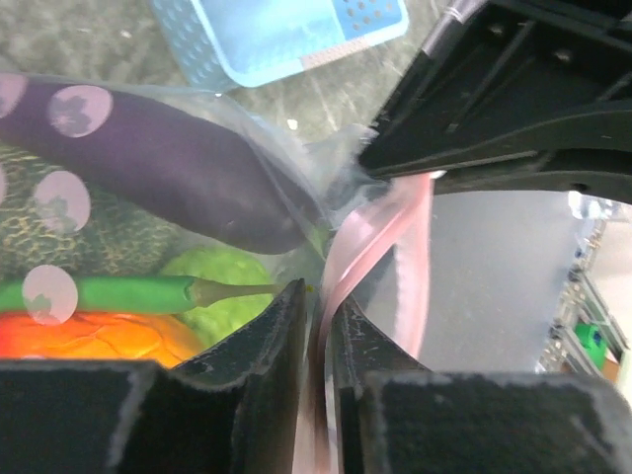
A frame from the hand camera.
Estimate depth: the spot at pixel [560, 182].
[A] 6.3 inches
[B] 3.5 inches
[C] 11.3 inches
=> A
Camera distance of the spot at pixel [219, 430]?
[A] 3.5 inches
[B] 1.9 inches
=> B
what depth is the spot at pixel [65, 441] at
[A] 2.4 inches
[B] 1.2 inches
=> B
